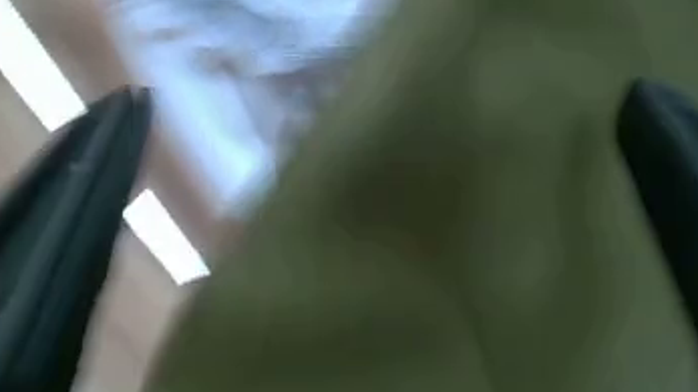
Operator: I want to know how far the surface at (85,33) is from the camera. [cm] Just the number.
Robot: 76.0
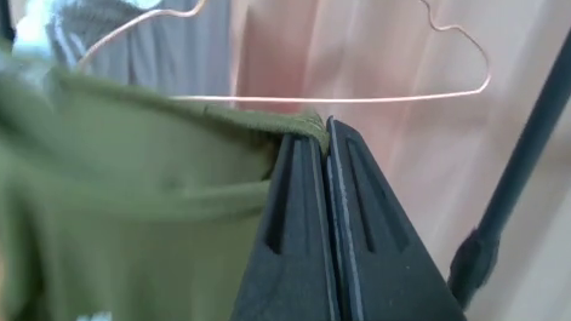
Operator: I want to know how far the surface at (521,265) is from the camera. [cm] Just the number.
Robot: 64.8
